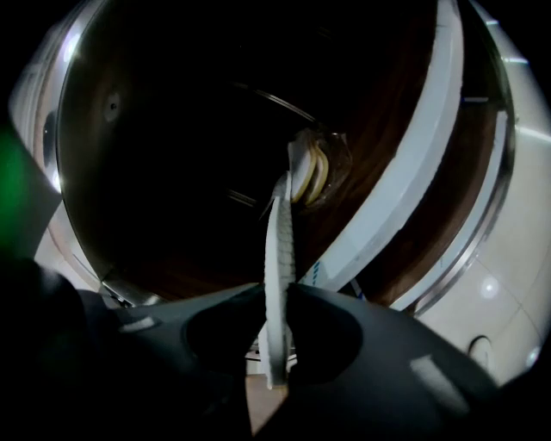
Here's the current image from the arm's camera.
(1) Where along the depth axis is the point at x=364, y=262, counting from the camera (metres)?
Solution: around 0.093 m
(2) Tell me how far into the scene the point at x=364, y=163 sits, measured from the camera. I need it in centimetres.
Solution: around 10.4 cm
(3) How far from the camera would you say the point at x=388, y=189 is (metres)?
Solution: around 0.077 m
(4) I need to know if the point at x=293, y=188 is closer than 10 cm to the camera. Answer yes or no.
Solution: no
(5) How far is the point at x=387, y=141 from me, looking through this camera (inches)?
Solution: around 3.2 in
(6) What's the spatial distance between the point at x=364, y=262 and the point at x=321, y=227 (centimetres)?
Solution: around 5.9 cm
